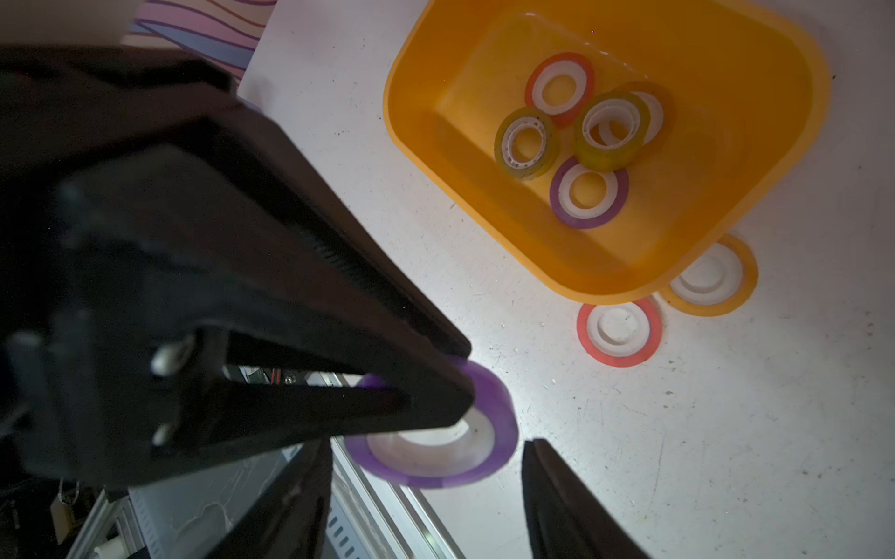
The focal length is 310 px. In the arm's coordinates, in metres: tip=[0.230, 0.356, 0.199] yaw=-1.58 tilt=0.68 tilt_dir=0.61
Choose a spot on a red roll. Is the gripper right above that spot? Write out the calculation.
Red roll: at (620, 332)
Where the gripper would land: (452, 442)
Error right in the image: about 0.065 m
Error up in the image: about 0.024 m
Image right, in the arm's axes = (cos(yaw), sin(yaw)) = (cos(-1.58), sin(-1.58)) = (-0.009, -1.000)
Image up, in the arm's axes = (-sin(yaw), cos(yaw)) = (1.000, -0.009)
Move = error right * image right + error up * image up = 0.065 * (-0.009, -1.000) + 0.024 * (1.000, -0.009) = (0.023, -0.065) m
Target = tip + move = (0.230, 0.356) + (0.023, -0.065) = (0.253, 0.291) m
Distance to move = sqrt(0.023^2 + (-0.065)^2) = 0.069 m
Lined up (within 0.02 m)? 0.069 >= 0.02, so no
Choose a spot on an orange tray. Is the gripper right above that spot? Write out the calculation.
Orange tray: at (726, 63)
Where the gripper would land: (452, 442)
Error right in the image: about 0.120 m
Error up in the image: about 0.174 m
Image right, in the arm's axes = (cos(yaw), sin(yaw)) = (cos(-1.58), sin(-1.58)) = (-0.009, -1.000)
Image up, in the arm's axes = (-sin(yaw), cos(yaw)) = (1.000, -0.009)
Move = error right * image right + error up * image up = 0.120 * (-0.009, -1.000) + 0.174 * (1.000, -0.009) = (0.173, -0.122) m
Target = tip + move = (0.230, 0.356) + (0.173, -0.122) = (0.403, 0.234) m
Distance to move = sqrt(0.173^2 + (-0.122)^2) = 0.212 m
Lined up (within 0.02 m)? 0.212 >= 0.02, so no
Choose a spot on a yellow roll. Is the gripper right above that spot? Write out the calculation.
Yellow roll: at (712, 276)
Where the gripper would land: (452, 442)
Error right in the image: about 0.120 m
Error up in the image: about 0.062 m
Image right, in the arm's axes = (cos(yaw), sin(yaw)) = (cos(-1.58), sin(-1.58)) = (-0.009, -1.000)
Image up, in the arm's axes = (-sin(yaw), cos(yaw)) = (1.000, -0.009)
Move = error right * image right + error up * image up = 0.120 * (-0.009, -1.000) + 0.062 * (1.000, -0.009) = (0.061, -0.121) m
Target = tip + move = (0.230, 0.356) + (0.061, -0.121) = (0.291, 0.235) m
Distance to move = sqrt(0.061^2 + (-0.121)^2) = 0.136 m
Lined up (within 0.02 m)? 0.136 >= 0.02, so no
